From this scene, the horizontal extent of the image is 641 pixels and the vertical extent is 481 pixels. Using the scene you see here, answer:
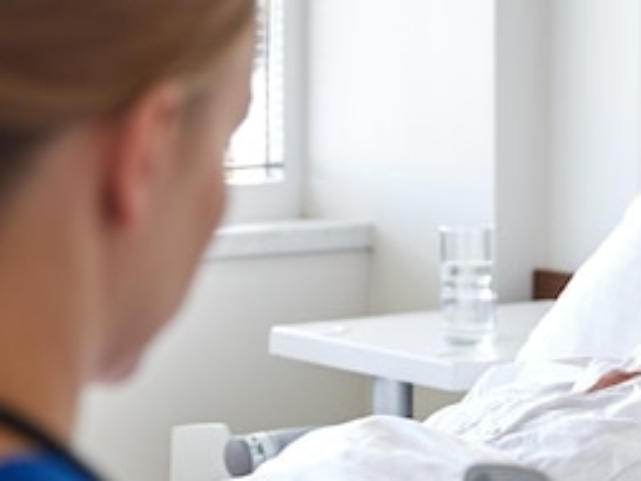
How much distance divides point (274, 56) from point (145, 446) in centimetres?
82

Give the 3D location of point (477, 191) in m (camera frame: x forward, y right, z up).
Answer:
(3.69, 0.28, 0.09)

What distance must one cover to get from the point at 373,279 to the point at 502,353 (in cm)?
89

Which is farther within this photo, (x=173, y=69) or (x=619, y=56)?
(x=619, y=56)

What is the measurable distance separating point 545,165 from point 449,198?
187 millimetres

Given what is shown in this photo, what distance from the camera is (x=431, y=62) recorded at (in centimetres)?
377

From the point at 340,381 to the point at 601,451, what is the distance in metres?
1.76

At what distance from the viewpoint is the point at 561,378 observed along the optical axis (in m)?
2.69

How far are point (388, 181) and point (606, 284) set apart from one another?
3.49 feet

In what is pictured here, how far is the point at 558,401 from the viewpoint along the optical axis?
244 centimetres

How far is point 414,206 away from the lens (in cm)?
386

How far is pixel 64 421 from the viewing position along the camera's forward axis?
2.97 ft

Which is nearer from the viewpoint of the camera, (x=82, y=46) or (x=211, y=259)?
(x=82, y=46)

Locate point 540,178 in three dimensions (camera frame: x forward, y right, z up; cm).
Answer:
(370, 39, 11)

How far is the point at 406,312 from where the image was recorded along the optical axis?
156 inches

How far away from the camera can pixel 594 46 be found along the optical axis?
358 cm

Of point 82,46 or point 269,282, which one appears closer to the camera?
point 82,46

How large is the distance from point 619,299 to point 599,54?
2.68ft

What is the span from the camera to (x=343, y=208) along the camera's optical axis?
4033mm

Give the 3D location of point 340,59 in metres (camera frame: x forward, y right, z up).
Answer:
(4.00, 0.04, 0.34)

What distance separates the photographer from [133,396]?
3.69m
